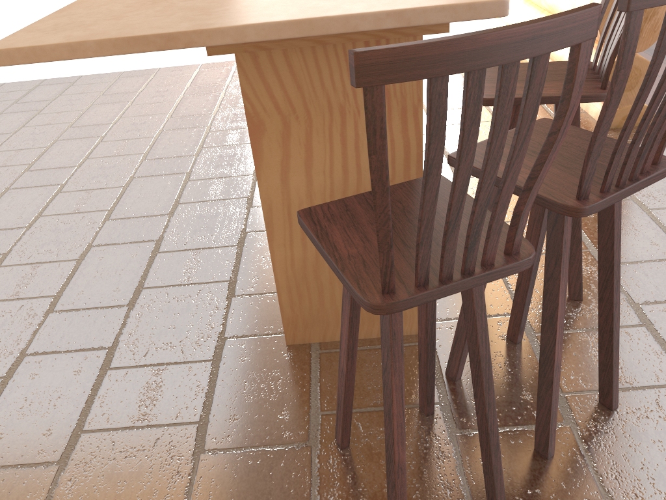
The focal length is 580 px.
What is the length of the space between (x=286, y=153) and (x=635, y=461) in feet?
4.56

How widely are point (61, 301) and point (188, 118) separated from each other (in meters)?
2.33

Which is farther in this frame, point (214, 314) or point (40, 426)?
point (214, 314)

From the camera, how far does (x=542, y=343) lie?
62.8 inches

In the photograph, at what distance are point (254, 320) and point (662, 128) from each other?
5.35 ft

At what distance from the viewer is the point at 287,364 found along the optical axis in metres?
2.16

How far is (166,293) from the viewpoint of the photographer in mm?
2614

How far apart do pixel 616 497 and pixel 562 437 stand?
0.23 m

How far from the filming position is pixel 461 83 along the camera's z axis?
186 inches

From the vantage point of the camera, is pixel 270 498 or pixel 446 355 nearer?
pixel 270 498

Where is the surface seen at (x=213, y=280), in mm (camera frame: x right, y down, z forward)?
(-551, 143, 2663)

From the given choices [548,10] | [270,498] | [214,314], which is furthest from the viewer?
[548,10]

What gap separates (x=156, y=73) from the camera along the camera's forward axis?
19.1ft

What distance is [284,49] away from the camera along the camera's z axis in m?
1.64

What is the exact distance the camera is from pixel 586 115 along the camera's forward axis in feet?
12.8

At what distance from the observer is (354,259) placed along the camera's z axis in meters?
1.18

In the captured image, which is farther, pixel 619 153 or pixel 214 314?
pixel 214 314

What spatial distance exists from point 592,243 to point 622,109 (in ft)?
4.76

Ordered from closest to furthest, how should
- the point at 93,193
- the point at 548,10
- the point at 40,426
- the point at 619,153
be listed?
the point at 619,153 < the point at 40,426 < the point at 93,193 < the point at 548,10

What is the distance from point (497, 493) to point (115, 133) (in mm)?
3921

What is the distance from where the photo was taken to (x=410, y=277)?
3.65ft

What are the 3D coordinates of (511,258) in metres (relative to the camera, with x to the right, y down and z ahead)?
(0.35, 0.02, 1.14)

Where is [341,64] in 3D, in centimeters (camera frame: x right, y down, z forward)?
(3, -54, 167)
